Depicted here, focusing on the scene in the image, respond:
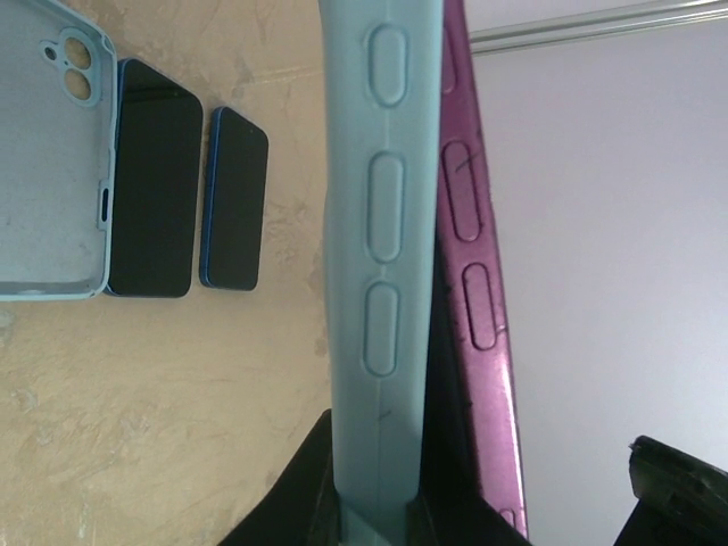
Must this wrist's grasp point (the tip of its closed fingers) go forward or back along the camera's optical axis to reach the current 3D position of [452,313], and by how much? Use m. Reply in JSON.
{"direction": "back", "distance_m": 0.034}

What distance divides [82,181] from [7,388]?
0.112 metres

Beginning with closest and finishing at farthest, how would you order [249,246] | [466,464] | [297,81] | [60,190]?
[466,464]
[60,190]
[249,246]
[297,81]

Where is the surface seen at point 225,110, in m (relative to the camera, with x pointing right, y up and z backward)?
(-0.112, 0.131, -0.355)

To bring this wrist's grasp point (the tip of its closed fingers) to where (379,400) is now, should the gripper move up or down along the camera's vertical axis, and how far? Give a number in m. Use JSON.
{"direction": "up", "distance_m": 0.018}

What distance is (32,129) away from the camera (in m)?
0.218

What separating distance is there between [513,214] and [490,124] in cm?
15.9

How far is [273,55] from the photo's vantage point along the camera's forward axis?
0.440m

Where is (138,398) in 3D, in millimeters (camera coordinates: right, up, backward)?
(-147, -80, -285)

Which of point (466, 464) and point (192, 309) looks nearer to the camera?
point (466, 464)

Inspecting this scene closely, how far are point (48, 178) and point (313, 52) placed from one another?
386mm

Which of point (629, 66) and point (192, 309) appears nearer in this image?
point (192, 309)

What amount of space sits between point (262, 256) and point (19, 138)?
22.8cm

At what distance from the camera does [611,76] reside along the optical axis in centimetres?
69.7

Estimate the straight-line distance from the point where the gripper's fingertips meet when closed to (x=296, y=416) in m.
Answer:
0.421

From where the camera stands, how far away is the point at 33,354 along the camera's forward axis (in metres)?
0.223

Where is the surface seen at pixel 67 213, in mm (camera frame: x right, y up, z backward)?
(-159, 33, -235)

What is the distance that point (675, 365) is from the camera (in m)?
0.674

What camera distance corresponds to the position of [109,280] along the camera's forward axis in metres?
0.256

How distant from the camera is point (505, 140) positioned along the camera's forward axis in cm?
75.0

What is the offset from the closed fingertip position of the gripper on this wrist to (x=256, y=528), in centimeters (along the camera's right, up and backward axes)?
(-1.4, 0.3, 4.2)

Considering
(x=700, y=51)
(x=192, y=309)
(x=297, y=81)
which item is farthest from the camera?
(x=700, y=51)

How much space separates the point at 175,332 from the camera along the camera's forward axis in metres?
0.317

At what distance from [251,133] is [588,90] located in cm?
58.6

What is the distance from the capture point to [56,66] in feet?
0.751

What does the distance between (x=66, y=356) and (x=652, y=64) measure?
2.739 feet

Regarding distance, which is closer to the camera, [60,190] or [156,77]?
[60,190]
